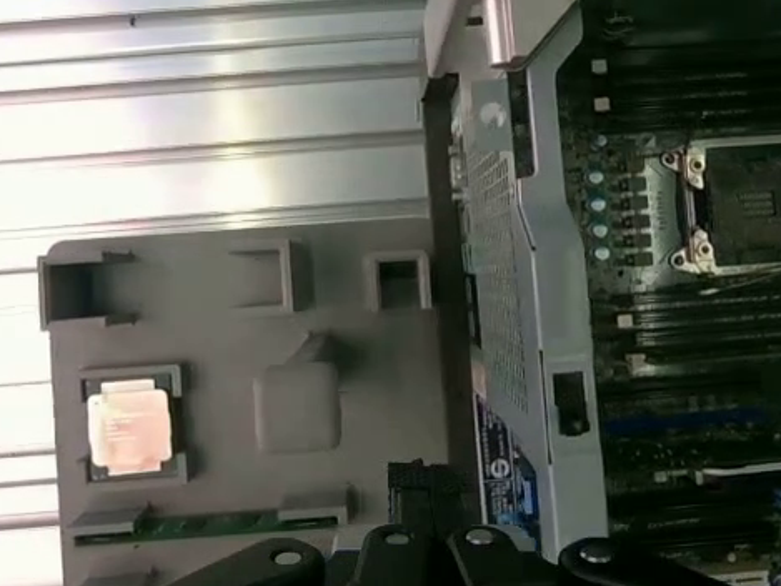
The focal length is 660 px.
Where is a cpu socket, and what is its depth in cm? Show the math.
Location: (760, 205)
Endpoints: (754, 139), (765, 267)
Size in pixels = √((765 − 754)² + (267 − 139)²) = 128 px
Physical size ≈ 7.1 cm
Distance = focal length × physical size / size in pixels = 660 × 7.1 / 128 = 36.6 cm
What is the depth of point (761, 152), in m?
0.364
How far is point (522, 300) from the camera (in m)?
0.226
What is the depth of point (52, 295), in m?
0.330
